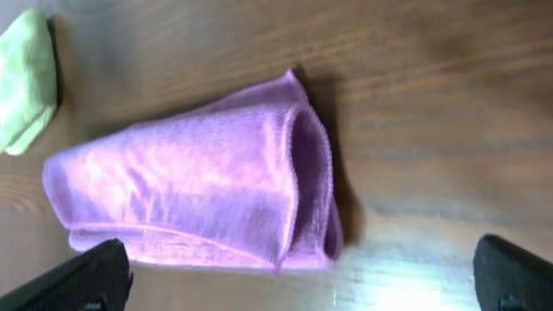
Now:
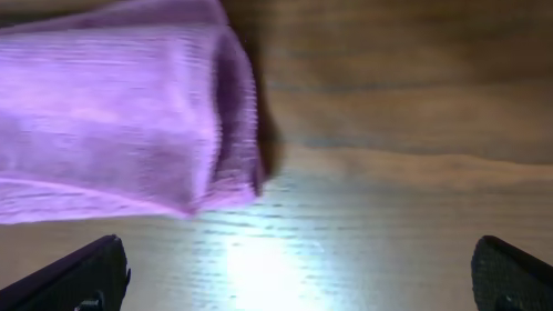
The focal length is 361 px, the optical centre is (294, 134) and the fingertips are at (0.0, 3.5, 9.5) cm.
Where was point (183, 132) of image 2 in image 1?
[274, 192]
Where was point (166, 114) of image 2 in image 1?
[262, 176]
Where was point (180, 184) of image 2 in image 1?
[271, 237]
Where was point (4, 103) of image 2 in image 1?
[163, 171]
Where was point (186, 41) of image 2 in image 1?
[272, 113]
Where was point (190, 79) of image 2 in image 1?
[275, 144]
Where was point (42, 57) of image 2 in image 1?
[184, 134]
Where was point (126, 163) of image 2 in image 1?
[236, 218]
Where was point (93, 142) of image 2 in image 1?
[216, 200]
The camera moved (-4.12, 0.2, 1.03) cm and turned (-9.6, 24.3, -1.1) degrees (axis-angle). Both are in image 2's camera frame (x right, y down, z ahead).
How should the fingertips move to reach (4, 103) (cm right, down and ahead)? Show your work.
In image 1: (163, 171)
Lens distortion: small
Corrected for the turn = (163, 171) rotated by (9.6, -24.3, 1.1) degrees = (-57, 106)
Parallax in x = -57 - 4 = -61 px
Pixels from centre = -57 - 294 = -351 px
Depth = (focal length * move right - pixels from centre * move ahead) / parallax = (361 * (-4.12) - (-351) * 1.03) / (-61) = (-1487.32 - (-361.53)) / (-61) = -1125.79 / (-61) = 18.5 cm
Right of the camera: about -15.1 cm
Down from the camera: about -1.6 cm
Offset = (right, down, depth) - fingertips = (-15.1, -1.6, 18.5) - (0.0, 3.5, 9.5) = (-15.1, -5.1, 9.0) cm
Between the fingers? no
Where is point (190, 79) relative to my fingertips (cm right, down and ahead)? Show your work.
In image 1: (275, 144)
Lens distortion: small
Corrected for the turn = (275, 144) rotated by (9.6, -24.3, 1.1) degrees = (106, 78)
Parallax in x = 106 - 190 = -84 px
Pixels from centre = 106 - 294 = -188 px
Depth = (focal length * move right - pixels from centre * move ahead) / parallax = (361 * (-4.12) - (-188) * 1.03) / (-84) = (-1487.32 - (-193.64)) / (-84) = -1293.68 / (-84) = 15.4 cm
Right of the camera = (x - centre x) * depth / focal length = (190 - 294) * 15.4 / 361 = -4.4 cm
Down from the camera = (y - centre y) * depth / focal length = (79 - 134) * 15.4 / 361 = -2.3 cm
Offset = (right, down, depth) - fingertips = (-4.4, -2.3, 15.4) - (0.0, 3.5, 9.5) = (-4.4, -5.8, 5.9) cm
Between the fingers? no
